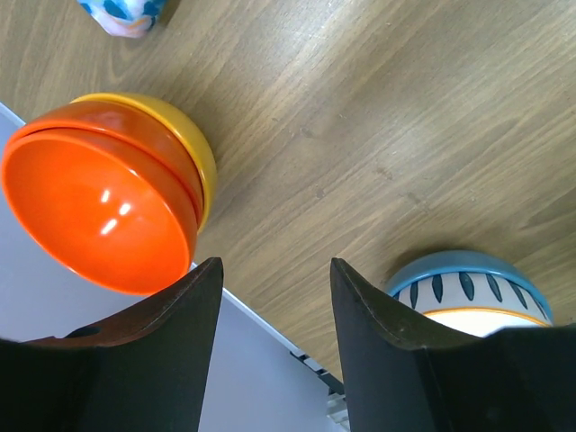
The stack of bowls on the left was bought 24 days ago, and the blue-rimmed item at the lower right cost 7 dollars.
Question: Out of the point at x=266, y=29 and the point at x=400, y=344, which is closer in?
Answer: The point at x=400, y=344 is closest.

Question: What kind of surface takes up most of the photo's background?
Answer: It is a brown surface with a wood-grain look.

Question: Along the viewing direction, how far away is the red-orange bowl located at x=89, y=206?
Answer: About 217mm.

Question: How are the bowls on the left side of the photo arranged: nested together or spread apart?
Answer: They are nested together in a stack.

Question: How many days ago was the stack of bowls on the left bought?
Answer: 24 days ago

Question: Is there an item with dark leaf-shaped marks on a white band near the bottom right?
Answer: Yes, there is.

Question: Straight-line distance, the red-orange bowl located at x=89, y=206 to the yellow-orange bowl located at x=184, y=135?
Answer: 76mm or so.

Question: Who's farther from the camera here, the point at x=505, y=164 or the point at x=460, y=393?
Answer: The point at x=505, y=164, by depth.

